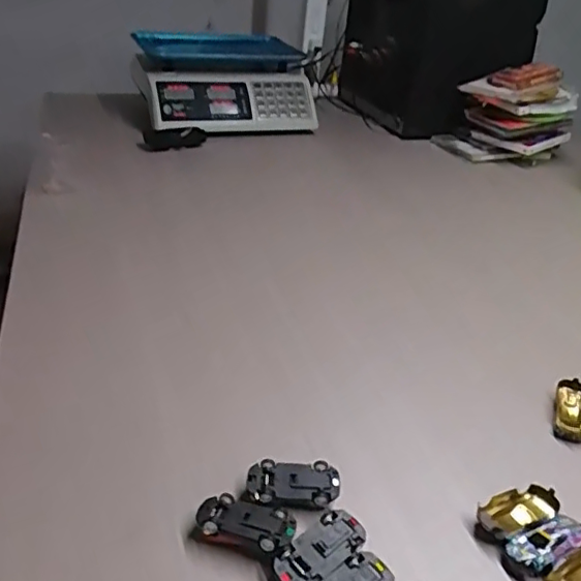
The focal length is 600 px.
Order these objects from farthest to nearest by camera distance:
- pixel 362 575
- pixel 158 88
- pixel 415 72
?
1. pixel 415 72
2. pixel 158 88
3. pixel 362 575

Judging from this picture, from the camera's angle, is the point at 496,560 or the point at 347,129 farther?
the point at 347,129

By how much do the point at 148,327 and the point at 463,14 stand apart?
2.991ft

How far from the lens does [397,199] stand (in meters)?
1.300

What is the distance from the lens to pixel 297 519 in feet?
1.329

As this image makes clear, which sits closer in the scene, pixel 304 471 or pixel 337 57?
pixel 304 471

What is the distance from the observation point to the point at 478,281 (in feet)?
4.392

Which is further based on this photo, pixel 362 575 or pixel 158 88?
pixel 158 88

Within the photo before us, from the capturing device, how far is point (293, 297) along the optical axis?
1392 millimetres

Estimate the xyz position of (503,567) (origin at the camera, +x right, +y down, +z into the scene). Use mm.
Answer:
(142, 184, 397)

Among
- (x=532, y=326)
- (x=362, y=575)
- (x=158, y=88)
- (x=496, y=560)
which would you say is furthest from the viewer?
(x=532, y=326)

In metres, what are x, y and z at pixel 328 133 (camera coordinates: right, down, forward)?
(0.080, -0.331, 1.263)

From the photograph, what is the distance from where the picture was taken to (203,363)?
1443 millimetres

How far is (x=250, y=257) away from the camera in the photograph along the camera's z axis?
135.7 centimetres

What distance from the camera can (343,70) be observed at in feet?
4.519

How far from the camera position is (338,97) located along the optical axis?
1.476 meters

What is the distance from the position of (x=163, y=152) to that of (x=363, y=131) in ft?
1.449

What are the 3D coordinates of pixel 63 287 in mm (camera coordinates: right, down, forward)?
(-449, -5, 1182)

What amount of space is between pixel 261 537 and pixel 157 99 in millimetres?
931

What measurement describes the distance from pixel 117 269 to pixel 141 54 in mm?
485

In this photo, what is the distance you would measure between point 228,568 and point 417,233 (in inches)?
40.91

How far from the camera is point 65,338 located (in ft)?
4.036

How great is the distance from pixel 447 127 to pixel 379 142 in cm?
14.4
